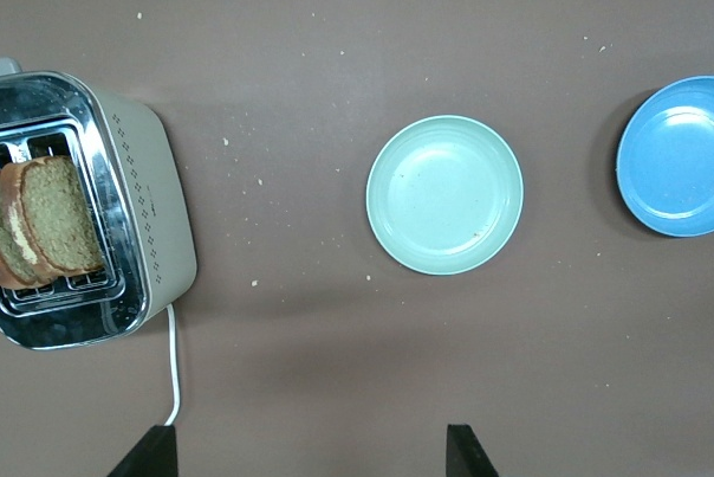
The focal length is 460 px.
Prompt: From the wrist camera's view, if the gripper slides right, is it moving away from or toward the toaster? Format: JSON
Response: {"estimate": "away from"}

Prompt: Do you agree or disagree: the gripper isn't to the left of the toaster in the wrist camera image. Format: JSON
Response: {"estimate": "agree"}

